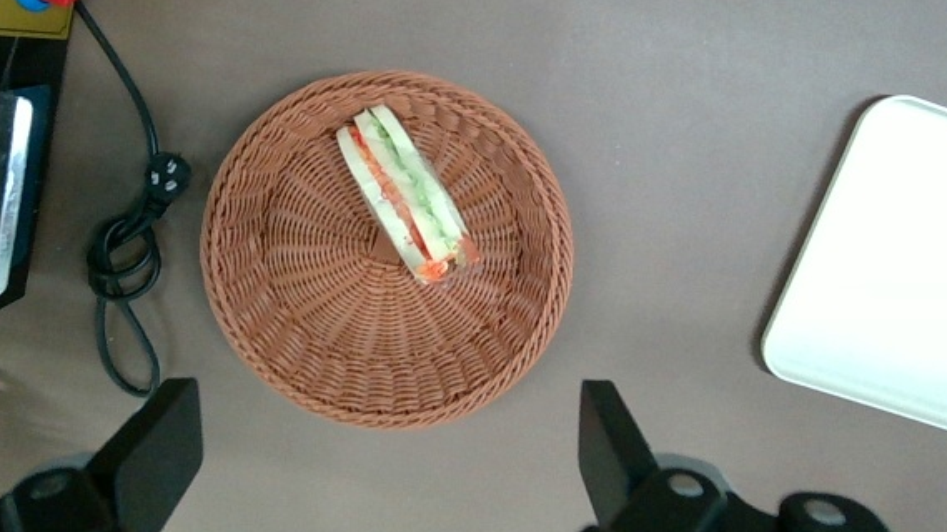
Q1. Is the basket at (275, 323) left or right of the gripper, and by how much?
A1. 5.2 inches left

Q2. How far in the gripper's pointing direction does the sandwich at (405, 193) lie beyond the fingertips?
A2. Approx. 11.8 inches

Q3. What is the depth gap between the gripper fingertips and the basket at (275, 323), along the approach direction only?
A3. Approx. 14.8 inches

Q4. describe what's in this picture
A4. A wrapped sandwich sits in a round wicker basket on a grey surface, with a white tray to the right, a coiled black power cable to the left and black gripper fingers at the bottom.

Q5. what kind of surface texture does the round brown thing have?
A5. woven wicker

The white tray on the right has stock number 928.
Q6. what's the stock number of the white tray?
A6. The white tray's stock number is 928.

